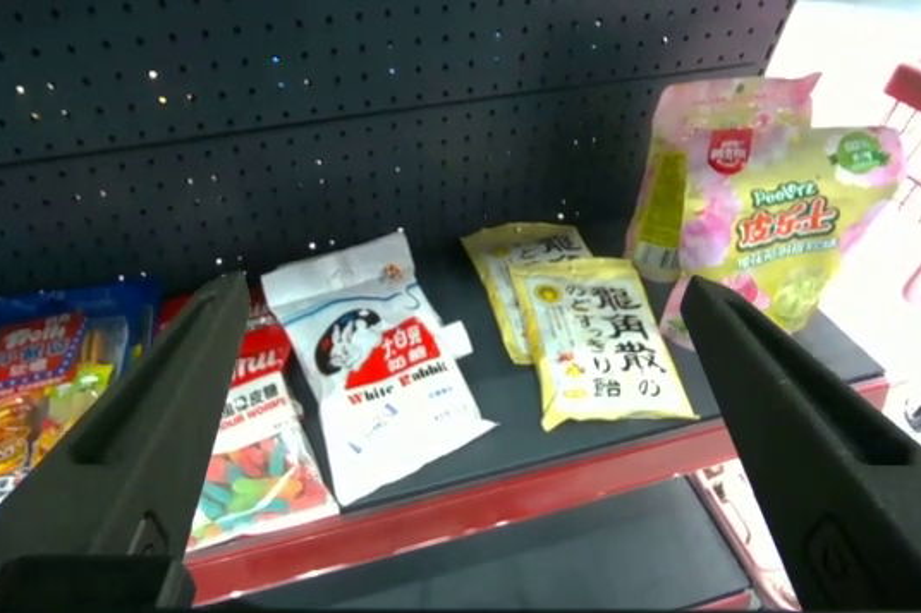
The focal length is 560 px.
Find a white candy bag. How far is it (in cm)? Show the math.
Location: (377, 359)
Edge pixels: (311, 388), (464, 335)
Span in pixels = √((464 − 311)² + (388 − 335)²) = 162 px
Real span ≈ 14.5 cm
Distance from the camera = focal length × real span ÷ span in pixels = 560 × 14.5 ÷ 162 = 50.1 cm
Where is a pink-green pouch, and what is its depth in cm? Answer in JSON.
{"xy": [755, 189], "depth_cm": 45.4}
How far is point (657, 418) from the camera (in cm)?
48.4
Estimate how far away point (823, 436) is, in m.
0.082
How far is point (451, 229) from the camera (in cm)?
64.2
